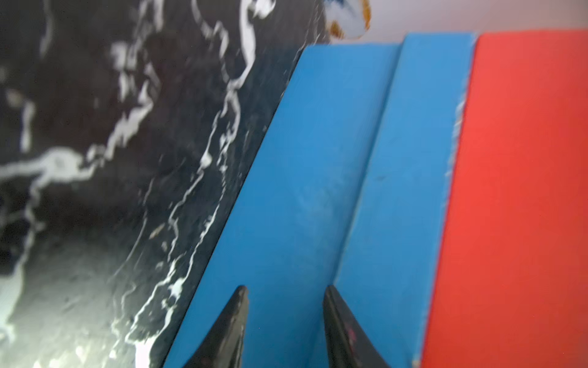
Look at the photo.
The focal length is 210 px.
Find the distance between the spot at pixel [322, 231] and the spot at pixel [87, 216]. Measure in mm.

~102 millimetres

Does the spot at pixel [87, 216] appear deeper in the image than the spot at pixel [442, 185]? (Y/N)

N

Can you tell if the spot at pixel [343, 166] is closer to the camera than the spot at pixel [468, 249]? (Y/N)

N

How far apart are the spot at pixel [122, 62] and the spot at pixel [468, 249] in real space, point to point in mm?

~157 millimetres

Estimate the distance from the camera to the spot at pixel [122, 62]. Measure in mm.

~72 millimetres

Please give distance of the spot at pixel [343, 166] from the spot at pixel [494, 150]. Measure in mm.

~74 millimetres

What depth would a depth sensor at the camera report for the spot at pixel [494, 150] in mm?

~104 millimetres

